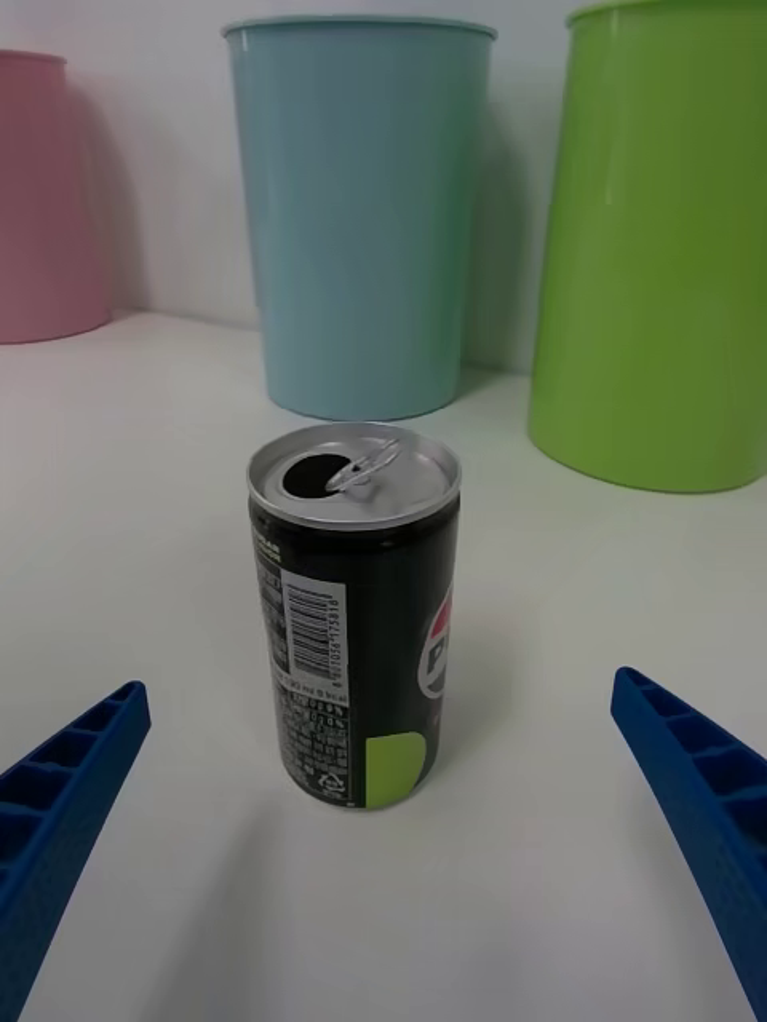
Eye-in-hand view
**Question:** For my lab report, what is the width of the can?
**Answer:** ~4.8 cm

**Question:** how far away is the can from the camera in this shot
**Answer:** ~14.3 cm

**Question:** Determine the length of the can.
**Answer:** ~11.1 cm

